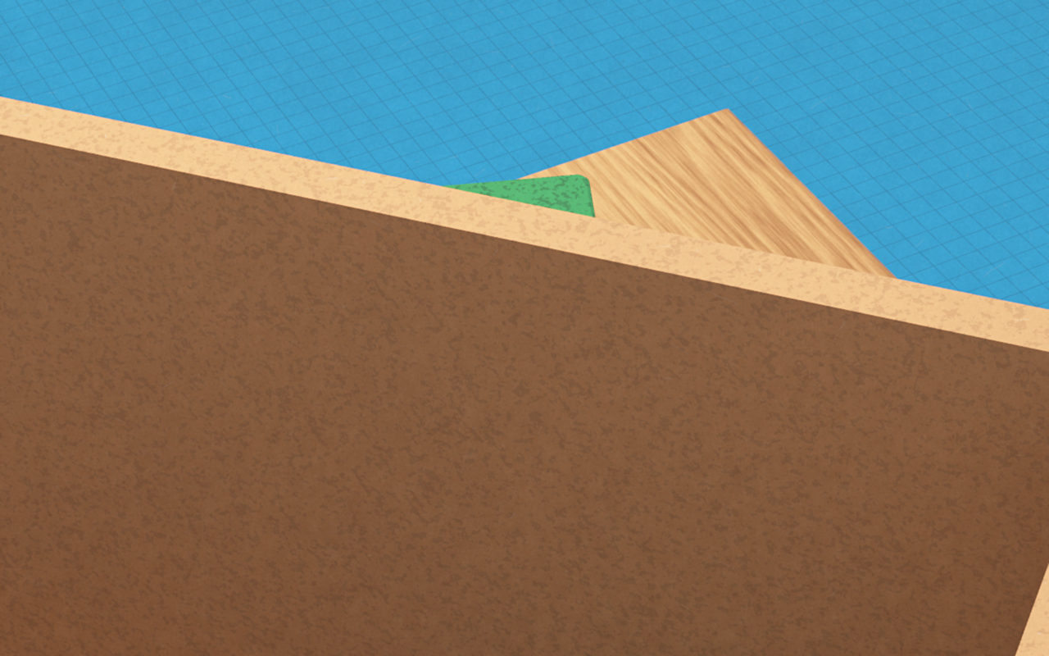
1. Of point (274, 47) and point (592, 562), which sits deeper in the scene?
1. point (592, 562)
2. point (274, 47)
2
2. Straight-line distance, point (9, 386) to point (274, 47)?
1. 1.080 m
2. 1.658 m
2
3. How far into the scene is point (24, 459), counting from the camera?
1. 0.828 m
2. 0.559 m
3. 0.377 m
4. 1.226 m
2
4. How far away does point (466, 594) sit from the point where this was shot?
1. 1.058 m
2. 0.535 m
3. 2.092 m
2
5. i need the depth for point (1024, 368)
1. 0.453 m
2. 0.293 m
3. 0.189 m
1
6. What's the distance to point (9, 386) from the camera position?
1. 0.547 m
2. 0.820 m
1
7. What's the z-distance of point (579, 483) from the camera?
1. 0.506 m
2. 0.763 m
1
